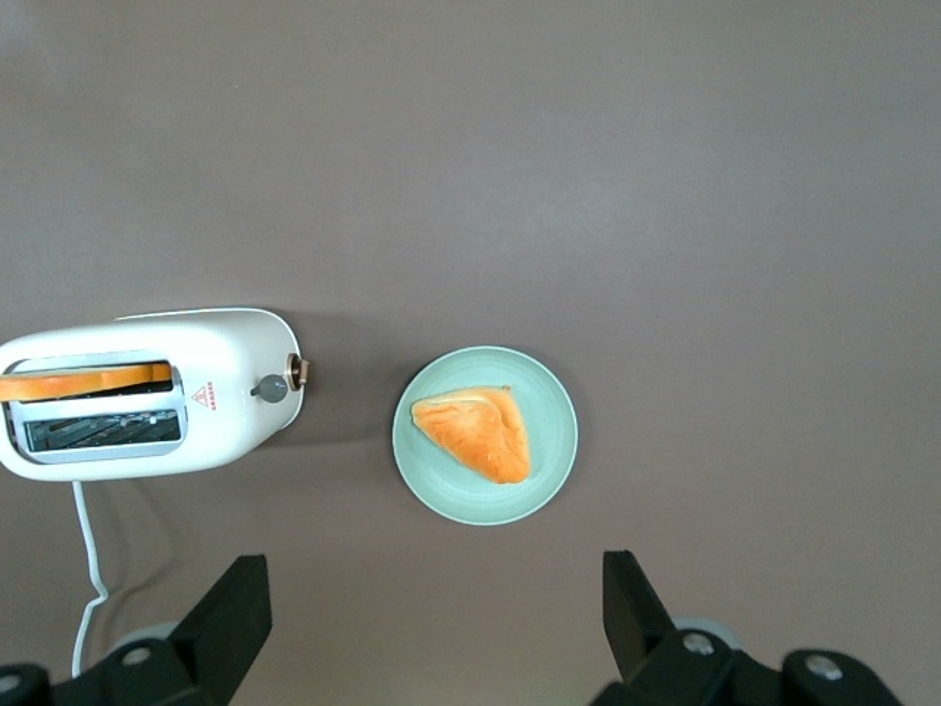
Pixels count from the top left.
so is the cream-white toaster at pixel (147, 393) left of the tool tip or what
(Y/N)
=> Y
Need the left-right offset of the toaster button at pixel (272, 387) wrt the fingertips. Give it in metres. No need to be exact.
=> left by 0.17
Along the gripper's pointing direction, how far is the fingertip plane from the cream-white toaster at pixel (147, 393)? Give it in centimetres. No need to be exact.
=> 32
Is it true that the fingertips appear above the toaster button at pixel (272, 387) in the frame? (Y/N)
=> N
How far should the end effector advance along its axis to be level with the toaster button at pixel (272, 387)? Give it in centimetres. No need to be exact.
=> 33
